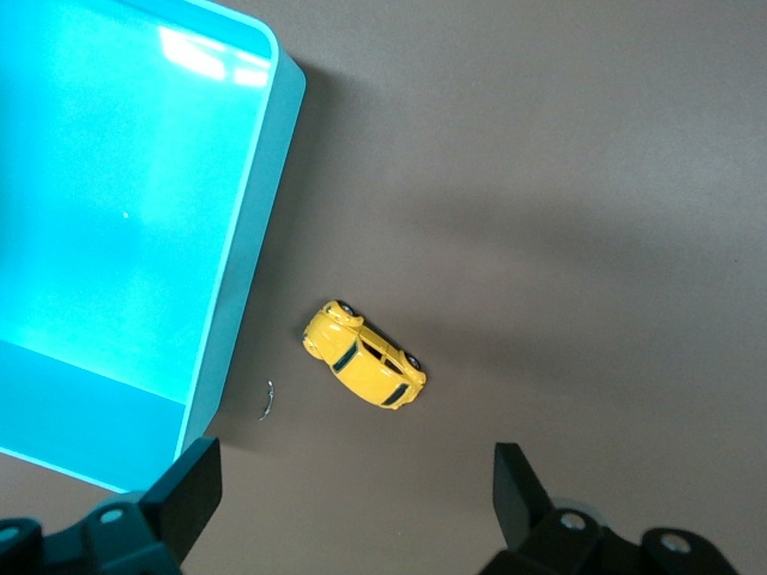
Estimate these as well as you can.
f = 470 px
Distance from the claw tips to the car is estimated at 190 millimeters.
